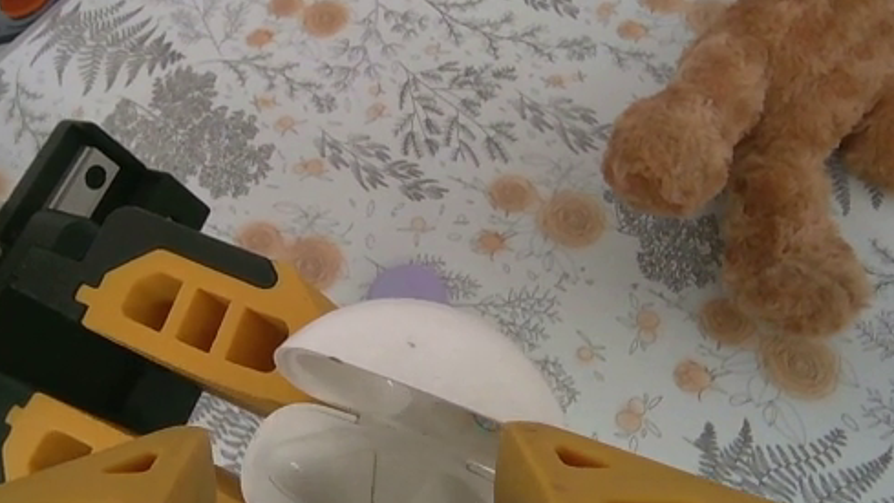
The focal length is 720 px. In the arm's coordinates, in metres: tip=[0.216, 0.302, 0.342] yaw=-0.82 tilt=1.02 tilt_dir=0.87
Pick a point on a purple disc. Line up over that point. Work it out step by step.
Purple disc: at (404, 282)
Where the gripper would land: (378, 485)
Gap right in the picture ≈ -0.028 m (measured in the arm's xy plane; from this camera angle, the point appears right of the landing spot)
Gap up in the picture ≈ 0.162 m
Picture right, in the arm's axes = (cos(yaw), sin(yaw)) = (cos(-0.82), sin(-0.82)) = (0.682, -0.731)
Picture up, in the arm's axes = (-sin(yaw), cos(yaw)) = (0.731, 0.682)
Move = gap right × picture right + gap up × picture up = -0.028 × (0.682, -0.731) + 0.162 × (0.731, 0.682) = (0.099, 0.131) m
Target = tip + move = (0.216, 0.302) + (0.099, 0.131) = (0.315, 0.433) m
Length of the move = √(0.099² + 0.131²) = 0.164 m
Lined up already (within 0.02 m)? 0.164 ≥ 0.02, so no
